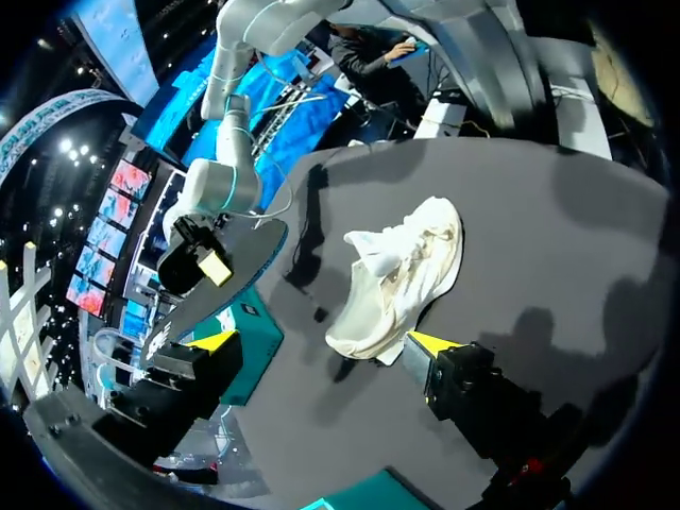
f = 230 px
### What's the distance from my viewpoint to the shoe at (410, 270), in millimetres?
285mm

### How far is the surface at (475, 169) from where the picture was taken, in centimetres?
34.3cm

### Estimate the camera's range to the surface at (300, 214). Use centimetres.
75.6cm

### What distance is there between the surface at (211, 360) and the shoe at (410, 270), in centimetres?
26.1cm

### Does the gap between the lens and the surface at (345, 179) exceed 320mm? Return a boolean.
true

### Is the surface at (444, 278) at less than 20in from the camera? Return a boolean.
true

